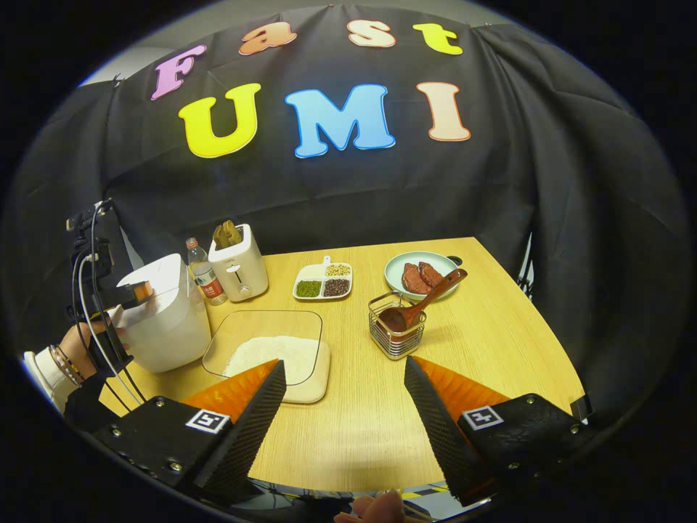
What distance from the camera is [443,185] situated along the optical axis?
0.746m

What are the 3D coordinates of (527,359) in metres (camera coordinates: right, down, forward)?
(0.360, 0.218, 0.324)

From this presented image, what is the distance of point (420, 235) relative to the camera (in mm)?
847

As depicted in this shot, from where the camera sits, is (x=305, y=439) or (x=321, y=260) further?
(x=321, y=260)

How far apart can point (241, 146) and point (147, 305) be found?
2.102 feet

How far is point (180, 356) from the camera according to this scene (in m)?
0.365

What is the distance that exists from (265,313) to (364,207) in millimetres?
515

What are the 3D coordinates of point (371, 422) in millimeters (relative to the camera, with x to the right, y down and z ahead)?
(38, 288, 286)

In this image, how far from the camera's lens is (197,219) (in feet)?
2.506

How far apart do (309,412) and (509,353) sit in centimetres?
39.7

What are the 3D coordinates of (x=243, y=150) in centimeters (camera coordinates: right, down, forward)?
(-36.1, -43.9, 66.9)

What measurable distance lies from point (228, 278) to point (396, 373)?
46.5 centimetres

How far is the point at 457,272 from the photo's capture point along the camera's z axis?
32.6 centimetres

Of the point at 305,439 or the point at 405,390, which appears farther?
the point at 405,390

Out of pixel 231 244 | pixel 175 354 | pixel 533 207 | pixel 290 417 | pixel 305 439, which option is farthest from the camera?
pixel 533 207

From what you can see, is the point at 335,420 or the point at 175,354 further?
the point at 175,354

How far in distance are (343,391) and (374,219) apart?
2.110ft

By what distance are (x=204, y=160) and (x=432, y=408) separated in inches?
37.10

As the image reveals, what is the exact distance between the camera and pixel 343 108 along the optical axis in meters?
0.622

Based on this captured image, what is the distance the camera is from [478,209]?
78.3 cm

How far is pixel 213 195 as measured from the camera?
0.732m

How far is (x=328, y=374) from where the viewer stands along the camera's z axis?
0.381 m

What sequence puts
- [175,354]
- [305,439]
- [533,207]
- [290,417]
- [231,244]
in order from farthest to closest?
[533,207] > [231,244] > [175,354] > [290,417] > [305,439]
